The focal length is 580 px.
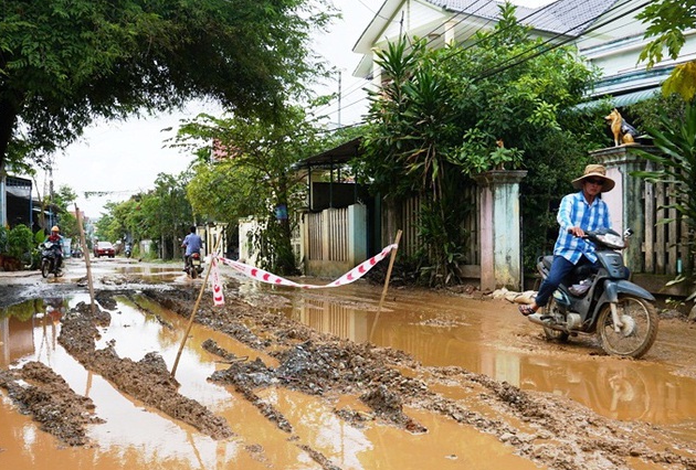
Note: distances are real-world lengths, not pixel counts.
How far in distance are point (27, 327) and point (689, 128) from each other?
28.7 ft

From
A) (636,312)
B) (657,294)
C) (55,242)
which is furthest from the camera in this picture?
(55,242)

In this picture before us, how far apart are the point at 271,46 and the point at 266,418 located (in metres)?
9.11

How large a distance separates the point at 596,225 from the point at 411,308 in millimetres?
3903

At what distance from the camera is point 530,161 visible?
11.2 m

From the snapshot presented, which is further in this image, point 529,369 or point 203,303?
point 203,303

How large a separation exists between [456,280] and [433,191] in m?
1.90

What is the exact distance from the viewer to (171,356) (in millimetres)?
5534

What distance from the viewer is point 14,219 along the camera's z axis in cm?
3477

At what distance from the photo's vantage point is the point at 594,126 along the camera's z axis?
37.9 feet

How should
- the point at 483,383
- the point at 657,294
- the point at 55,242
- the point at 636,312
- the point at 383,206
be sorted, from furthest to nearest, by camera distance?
the point at 55,242 → the point at 383,206 → the point at 657,294 → the point at 636,312 → the point at 483,383

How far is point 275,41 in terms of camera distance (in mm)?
11065

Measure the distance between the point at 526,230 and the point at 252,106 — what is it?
6.25 metres

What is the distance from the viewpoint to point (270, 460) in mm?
2898

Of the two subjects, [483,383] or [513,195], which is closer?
[483,383]

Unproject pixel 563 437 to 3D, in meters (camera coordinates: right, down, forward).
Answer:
(1.20, 1.13, 3.22)

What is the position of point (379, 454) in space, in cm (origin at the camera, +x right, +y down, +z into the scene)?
(16, 114, 300)

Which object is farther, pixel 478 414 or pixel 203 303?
pixel 203 303

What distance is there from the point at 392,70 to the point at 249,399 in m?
9.35

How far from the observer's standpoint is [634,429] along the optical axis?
3.38 metres

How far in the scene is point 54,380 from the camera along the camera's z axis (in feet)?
15.0

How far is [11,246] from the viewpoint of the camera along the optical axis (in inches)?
887

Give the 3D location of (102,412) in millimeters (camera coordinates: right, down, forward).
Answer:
(-1617, 1167, 3771)
